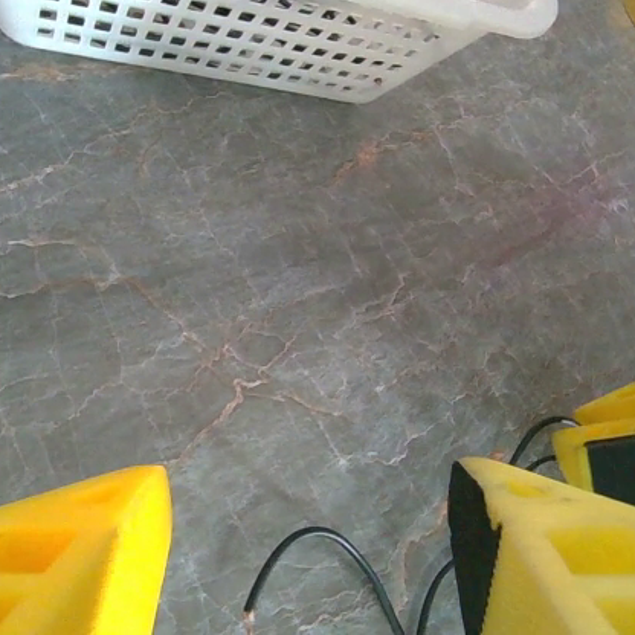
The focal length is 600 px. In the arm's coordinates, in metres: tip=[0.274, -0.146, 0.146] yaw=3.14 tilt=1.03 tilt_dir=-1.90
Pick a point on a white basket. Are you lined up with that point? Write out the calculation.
White basket: at (277, 25)
Where the gripper would land if it went straight down: (125, 546)
Offset right in the image ≈ 0.023 m
Offset up in the image ≈ 0.193 m
Image right, in the arm's axes = (cos(yaw), sin(yaw)) = (cos(3.14), sin(3.14)) = (-1.000, 0.002)
Image up, in the arm's axes = (-sin(yaw), cos(yaw)) = (-0.002, -1.000)
Move = offset right × image right + offset up × image up = 0.023 × (-1.000, 0.002) + 0.193 × (-0.002, -1.000) = (-0.023, -0.193) m
New position = tip + move = (0.274, -0.146) + (-0.023, -0.193) = (0.251, -0.339) m
Distance to move = √((-0.023)² + (-0.193)²) = 0.194 m
Lined up (within 0.02 m)? 0.194 ≥ 0.02, so no
